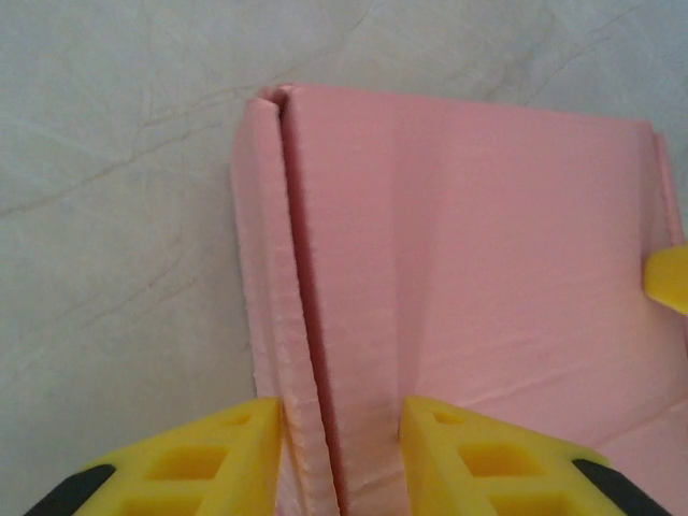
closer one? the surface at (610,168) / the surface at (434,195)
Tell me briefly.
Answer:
The surface at (434,195) is closer.
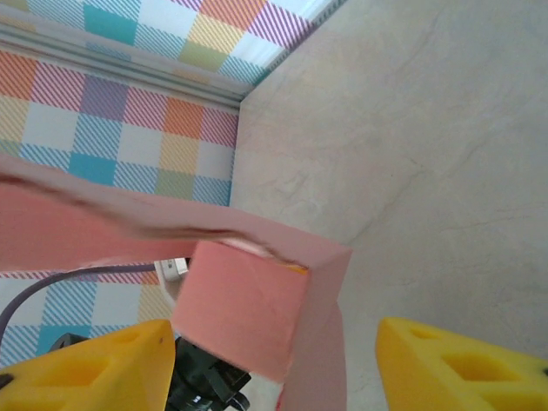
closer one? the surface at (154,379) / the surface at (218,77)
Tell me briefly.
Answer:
The surface at (154,379) is closer.
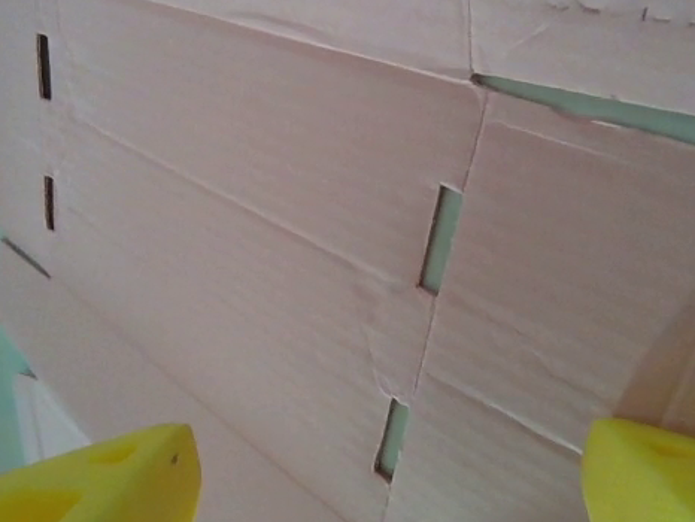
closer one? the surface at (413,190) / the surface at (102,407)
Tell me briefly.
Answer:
The surface at (413,190) is closer.
